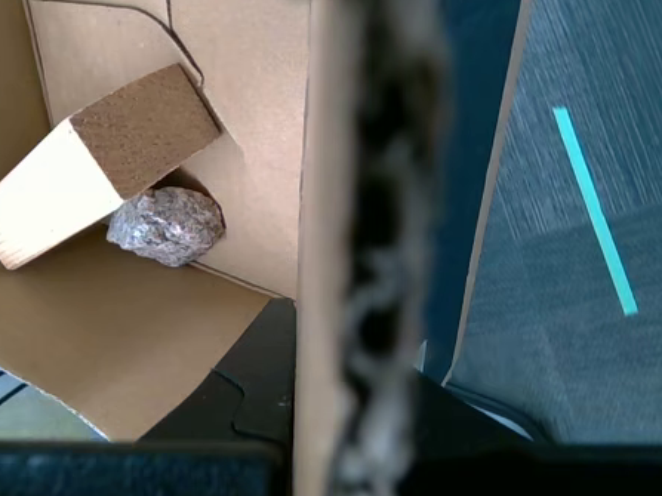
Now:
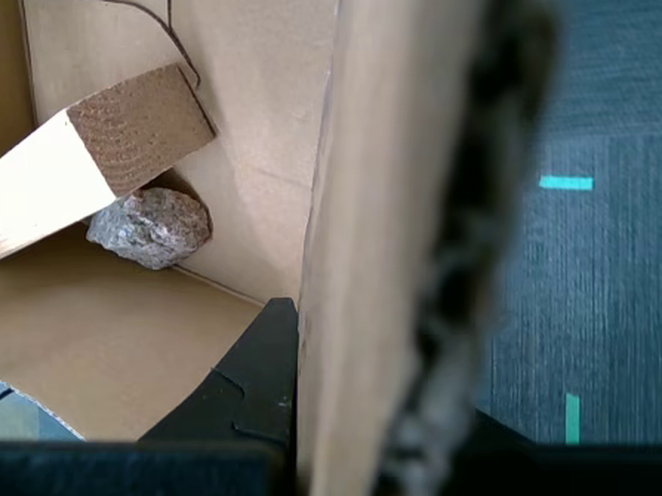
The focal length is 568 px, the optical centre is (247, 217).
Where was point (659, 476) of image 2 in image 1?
on the gripper
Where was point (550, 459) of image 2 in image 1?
on the gripper
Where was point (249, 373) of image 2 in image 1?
on the gripper
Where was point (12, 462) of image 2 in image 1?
on the gripper
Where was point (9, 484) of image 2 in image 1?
on the gripper
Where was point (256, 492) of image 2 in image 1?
on the gripper
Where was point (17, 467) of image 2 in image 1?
on the gripper
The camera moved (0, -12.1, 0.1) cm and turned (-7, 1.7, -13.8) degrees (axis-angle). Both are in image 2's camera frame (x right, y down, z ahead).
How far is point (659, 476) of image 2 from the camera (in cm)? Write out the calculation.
In image 1: it moves with the camera, so can't triangulate
Depth ≈ 3.3 cm
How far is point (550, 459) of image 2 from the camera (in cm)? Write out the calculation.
In image 1: it moves with the camera, so can't triangulate
Depth ≈ 3.3 cm
